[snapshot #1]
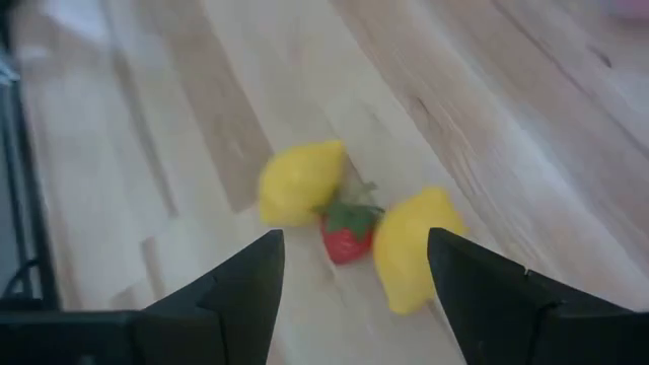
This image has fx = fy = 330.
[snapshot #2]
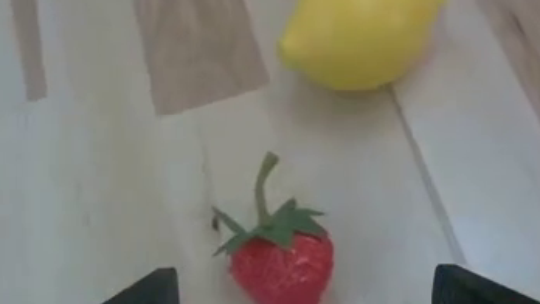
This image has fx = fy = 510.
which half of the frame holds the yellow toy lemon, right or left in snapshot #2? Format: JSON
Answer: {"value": "right"}
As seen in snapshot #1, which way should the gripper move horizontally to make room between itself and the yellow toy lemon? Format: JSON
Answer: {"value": "left"}
